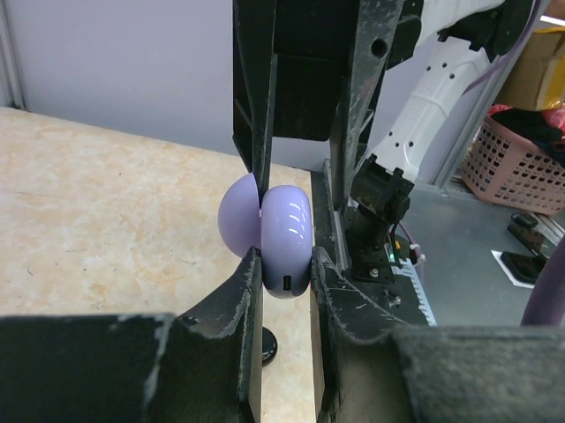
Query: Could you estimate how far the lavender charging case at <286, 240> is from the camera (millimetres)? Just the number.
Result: 125
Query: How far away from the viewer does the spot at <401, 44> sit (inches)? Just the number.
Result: 11.0
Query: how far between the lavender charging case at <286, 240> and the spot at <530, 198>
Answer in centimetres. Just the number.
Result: 92.2
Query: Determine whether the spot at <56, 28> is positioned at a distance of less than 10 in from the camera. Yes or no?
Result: No.
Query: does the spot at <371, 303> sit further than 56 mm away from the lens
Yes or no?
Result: Yes.
